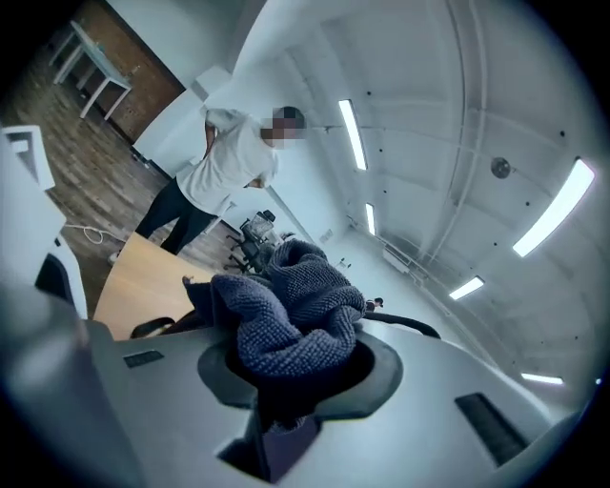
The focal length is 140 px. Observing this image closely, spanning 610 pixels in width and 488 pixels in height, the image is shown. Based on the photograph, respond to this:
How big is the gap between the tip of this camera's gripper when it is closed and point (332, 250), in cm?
555.5

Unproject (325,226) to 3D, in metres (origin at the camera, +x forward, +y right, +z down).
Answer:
(4.953, 0.814, -0.545)

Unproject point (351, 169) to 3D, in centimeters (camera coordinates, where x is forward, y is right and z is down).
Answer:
(333.5, 124.8, -185.1)

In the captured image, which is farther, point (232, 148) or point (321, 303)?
point (232, 148)

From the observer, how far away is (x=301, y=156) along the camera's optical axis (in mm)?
3136

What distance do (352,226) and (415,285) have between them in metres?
3.088

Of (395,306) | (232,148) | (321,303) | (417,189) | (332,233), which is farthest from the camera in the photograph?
(332,233)

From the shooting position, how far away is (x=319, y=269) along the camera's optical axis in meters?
0.086

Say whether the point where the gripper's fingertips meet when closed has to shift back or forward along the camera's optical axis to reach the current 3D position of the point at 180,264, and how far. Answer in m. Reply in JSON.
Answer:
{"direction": "forward", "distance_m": 0.348}

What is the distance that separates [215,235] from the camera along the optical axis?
2.586 metres

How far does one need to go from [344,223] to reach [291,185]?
8.901ft

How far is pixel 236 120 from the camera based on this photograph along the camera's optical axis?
2.148 feet

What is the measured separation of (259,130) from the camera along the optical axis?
2.332 feet

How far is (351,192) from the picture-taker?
161.81 inches

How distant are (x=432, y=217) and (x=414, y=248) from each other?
133.6 centimetres

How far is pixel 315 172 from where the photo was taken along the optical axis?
3552mm

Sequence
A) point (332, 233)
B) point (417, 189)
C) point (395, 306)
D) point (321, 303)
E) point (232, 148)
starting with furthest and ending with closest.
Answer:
point (332, 233) > point (395, 306) > point (417, 189) > point (232, 148) > point (321, 303)

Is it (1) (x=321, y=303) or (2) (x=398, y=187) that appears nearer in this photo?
(1) (x=321, y=303)

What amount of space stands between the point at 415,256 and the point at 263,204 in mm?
4407

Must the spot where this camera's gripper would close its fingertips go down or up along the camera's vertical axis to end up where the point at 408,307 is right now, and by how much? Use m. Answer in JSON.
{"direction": "down", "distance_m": 1.773}

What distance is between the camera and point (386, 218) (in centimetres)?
371.9

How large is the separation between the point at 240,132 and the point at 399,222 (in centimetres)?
396.8

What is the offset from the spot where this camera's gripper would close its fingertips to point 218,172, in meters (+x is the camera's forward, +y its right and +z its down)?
(0.658, -0.503, -0.476)

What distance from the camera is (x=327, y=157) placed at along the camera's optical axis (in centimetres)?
342.9

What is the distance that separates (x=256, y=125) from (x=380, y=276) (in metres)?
4.776

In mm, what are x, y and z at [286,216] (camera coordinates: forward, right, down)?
(4020, -441, -711)
